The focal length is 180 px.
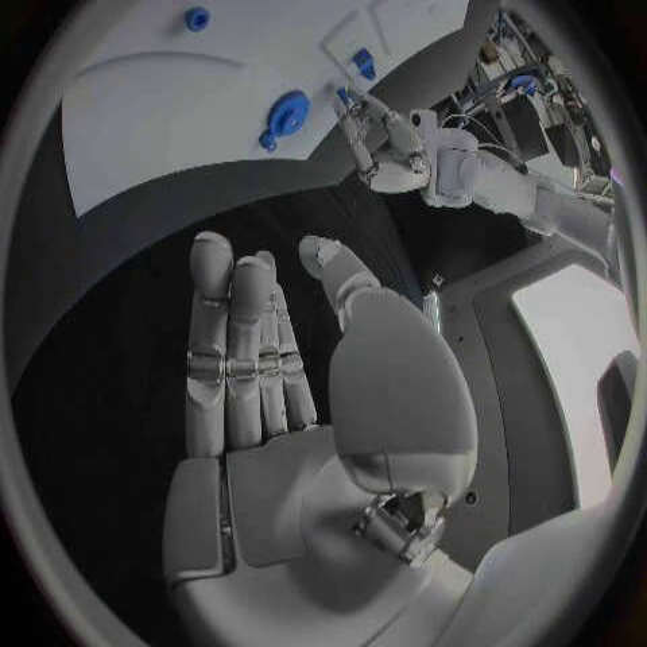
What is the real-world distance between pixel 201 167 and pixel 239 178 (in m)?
0.091

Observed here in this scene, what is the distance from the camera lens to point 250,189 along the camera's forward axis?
299mm

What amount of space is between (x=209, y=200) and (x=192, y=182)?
0.062m

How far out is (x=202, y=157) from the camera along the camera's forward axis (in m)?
0.151

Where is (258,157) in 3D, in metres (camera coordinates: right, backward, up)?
(-0.094, -0.228, 0.207)

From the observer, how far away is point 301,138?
254 millimetres

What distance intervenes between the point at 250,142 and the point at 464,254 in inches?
143.79

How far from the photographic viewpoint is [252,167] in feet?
0.814

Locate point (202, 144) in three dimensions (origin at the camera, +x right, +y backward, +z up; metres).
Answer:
(-0.126, -0.136, 0.155)

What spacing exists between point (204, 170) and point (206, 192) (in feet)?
0.143

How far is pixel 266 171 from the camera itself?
288mm

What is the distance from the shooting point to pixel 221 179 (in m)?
0.215

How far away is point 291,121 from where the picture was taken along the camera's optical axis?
17.7 centimetres

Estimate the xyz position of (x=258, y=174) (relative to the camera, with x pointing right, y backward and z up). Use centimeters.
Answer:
(-10.9, -27.6, 21.5)

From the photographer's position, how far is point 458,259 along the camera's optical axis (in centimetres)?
265.3

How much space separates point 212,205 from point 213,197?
19 mm

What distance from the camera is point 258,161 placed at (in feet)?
0.797
